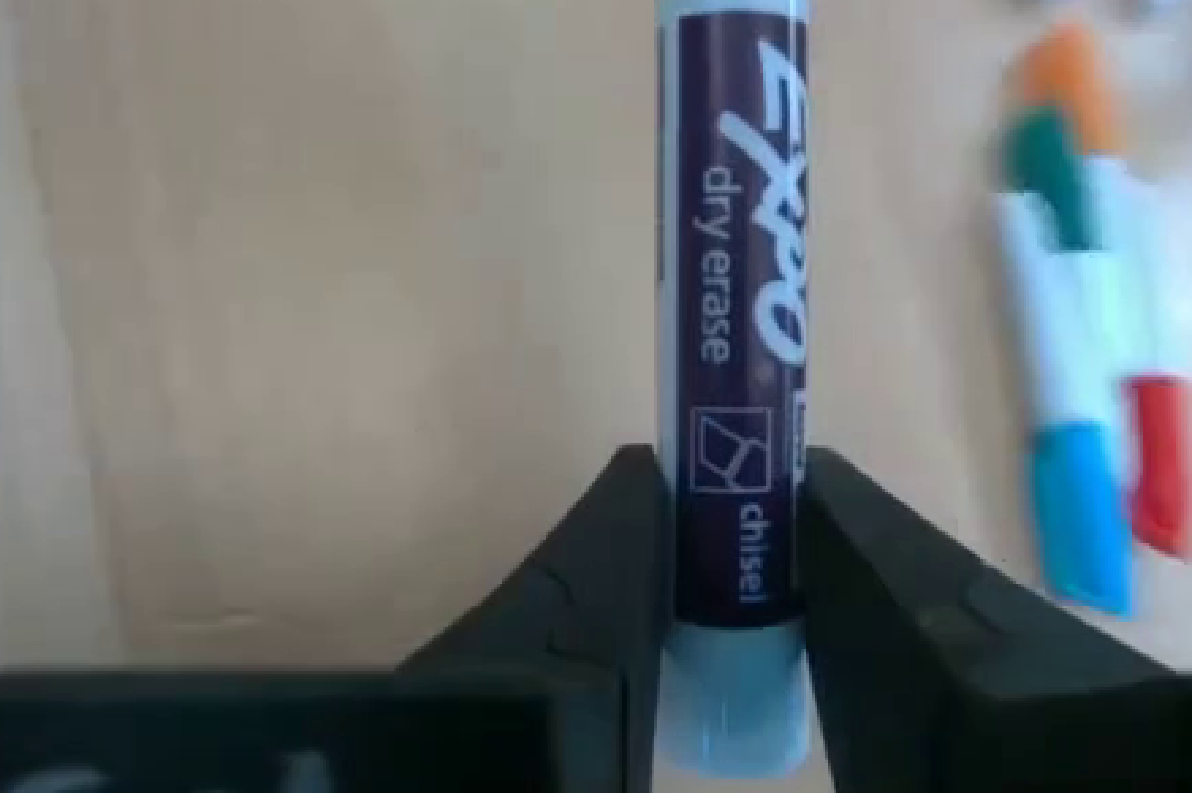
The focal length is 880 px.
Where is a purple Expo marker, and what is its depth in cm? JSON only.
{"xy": [731, 275], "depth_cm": 9.4}
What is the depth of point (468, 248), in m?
0.129
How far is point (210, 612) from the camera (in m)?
0.102
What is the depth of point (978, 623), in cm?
6.5
